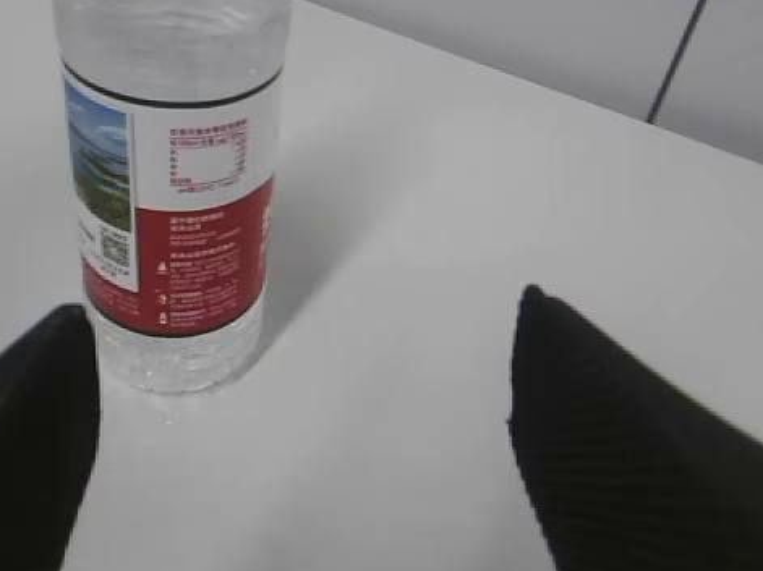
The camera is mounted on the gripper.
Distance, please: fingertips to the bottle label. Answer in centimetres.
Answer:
10.9
